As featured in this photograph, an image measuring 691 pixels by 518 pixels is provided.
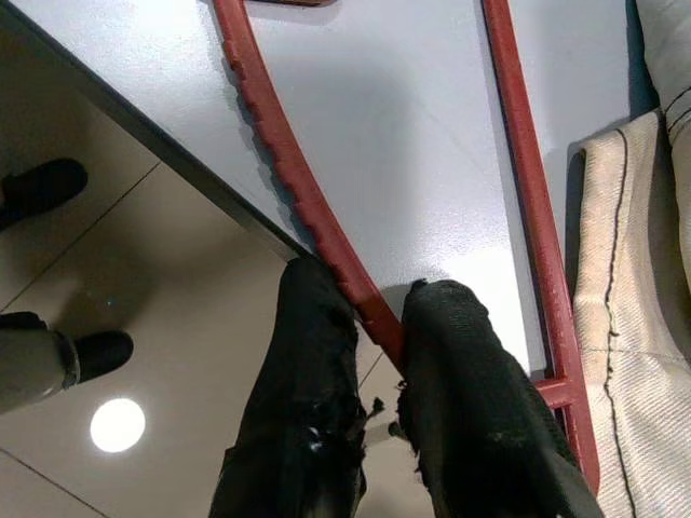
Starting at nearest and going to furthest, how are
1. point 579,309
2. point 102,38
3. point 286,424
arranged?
1. point 286,424
2. point 102,38
3. point 579,309

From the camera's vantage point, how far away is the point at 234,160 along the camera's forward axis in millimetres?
97

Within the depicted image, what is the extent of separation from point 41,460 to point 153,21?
72.3cm

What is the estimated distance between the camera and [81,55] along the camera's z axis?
8.9cm

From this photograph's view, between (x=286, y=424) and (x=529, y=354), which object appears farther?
(x=529, y=354)

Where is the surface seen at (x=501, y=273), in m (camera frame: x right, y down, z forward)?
(0.042, 0.005, 0.114)

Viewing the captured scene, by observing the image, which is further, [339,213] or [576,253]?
[576,253]

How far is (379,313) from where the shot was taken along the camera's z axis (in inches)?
3.57

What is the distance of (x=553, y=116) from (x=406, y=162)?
55 mm

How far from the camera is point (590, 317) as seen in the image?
115mm

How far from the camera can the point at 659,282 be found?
0.123 meters

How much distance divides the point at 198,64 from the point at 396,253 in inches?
2.49

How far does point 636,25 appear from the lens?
0.146 meters

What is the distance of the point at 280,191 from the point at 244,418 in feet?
0.167

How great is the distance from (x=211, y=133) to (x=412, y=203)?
5.1 centimetres

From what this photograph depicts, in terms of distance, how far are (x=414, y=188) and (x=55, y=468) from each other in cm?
73.1

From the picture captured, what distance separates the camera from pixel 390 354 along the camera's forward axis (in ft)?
0.292

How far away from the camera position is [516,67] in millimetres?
123

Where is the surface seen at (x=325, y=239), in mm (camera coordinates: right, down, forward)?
(-4, -3, 93)

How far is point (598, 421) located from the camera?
4.22 inches

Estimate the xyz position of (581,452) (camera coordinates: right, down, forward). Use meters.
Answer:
(0.057, 0.048, 0.103)

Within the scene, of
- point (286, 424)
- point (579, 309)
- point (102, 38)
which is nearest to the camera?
point (286, 424)
